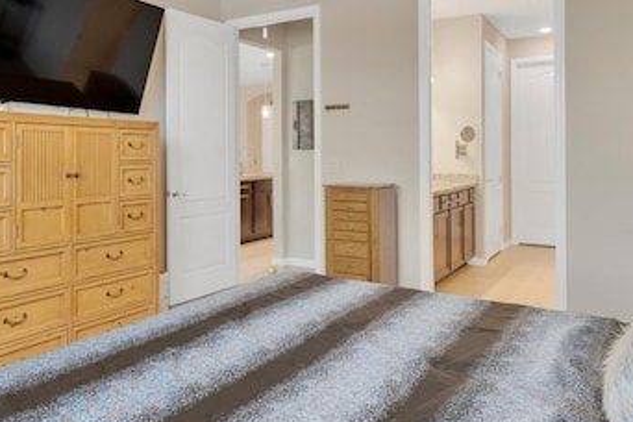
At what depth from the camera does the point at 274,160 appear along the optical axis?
19.2 ft

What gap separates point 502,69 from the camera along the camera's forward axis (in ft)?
22.9

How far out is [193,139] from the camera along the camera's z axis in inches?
164

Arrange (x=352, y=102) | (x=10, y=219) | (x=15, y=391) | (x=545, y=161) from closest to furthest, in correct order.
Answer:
(x=15, y=391), (x=10, y=219), (x=352, y=102), (x=545, y=161)

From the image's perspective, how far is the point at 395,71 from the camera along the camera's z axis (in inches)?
164

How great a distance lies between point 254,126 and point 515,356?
8.84 metres

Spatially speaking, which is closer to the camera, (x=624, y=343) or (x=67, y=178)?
(x=624, y=343)

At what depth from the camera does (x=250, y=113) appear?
32.9 feet

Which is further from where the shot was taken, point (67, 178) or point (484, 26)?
point (484, 26)

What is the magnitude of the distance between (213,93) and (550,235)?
192 inches

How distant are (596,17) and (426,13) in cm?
110

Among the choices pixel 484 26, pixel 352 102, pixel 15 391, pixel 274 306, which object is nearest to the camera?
pixel 15 391

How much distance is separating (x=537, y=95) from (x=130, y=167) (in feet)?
18.9

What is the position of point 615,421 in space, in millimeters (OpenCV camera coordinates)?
(579, 407, 1188)

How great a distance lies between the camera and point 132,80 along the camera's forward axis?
3.64 m

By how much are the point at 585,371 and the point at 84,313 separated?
255 cm

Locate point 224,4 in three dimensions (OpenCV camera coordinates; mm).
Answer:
(-867, -1942, 4742)

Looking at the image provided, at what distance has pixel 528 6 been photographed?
18.3 feet

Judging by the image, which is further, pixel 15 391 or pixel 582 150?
pixel 582 150

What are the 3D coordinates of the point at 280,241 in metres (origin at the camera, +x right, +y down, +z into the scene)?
(-0.42, 0.31, 5.80)

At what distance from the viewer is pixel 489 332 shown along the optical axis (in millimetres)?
1843

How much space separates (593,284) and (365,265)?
1.45 meters

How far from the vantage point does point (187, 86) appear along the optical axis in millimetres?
4104
